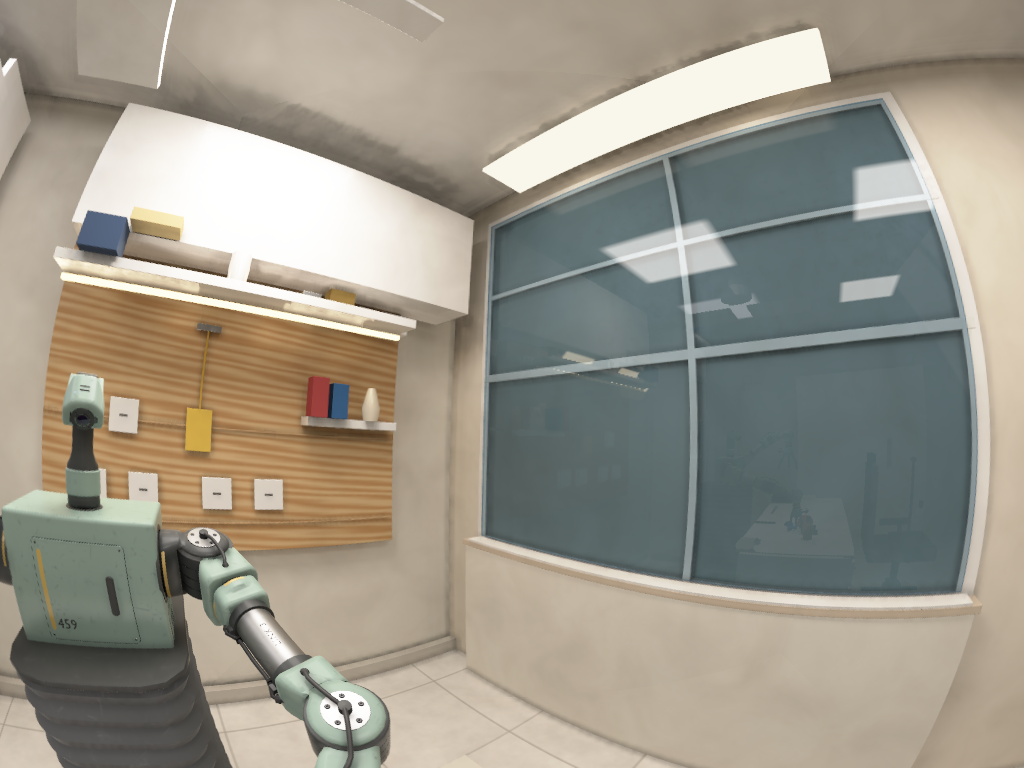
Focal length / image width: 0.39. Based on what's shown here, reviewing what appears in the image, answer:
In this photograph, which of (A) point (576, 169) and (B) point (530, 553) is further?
(A) point (576, 169)

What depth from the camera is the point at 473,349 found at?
7.798 feet

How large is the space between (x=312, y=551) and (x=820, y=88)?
10.664ft

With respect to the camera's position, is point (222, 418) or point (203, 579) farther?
point (222, 418)

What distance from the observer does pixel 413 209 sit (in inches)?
75.94

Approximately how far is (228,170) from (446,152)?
1140mm

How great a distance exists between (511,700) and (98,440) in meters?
2.315

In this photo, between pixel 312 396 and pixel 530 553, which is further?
pixel 530 553

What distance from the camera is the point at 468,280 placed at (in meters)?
2.178

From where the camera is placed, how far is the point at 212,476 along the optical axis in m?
1.362

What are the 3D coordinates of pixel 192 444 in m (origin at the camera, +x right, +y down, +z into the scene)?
(-1.349, 0.255, 1.292)

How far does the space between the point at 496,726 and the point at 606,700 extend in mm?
555

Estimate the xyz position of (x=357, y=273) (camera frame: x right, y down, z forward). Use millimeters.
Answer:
(-709, -507, 1689)

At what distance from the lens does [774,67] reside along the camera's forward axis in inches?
38.79

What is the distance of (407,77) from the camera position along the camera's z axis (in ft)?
4.387

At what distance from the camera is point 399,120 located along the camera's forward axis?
1616mm

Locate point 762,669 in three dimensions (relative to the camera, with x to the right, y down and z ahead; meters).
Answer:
(0.876, 0.999, 0.945)

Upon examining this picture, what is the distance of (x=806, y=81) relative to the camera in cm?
99.0

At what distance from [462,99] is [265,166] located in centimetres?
94.2

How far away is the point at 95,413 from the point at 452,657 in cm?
244.2

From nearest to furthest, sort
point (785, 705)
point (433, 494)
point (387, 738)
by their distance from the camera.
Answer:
point (387, 738) → point (785, 705) → point (433, 494)

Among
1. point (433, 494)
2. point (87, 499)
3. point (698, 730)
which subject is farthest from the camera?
point (433, 494)

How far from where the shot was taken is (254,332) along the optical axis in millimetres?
1558
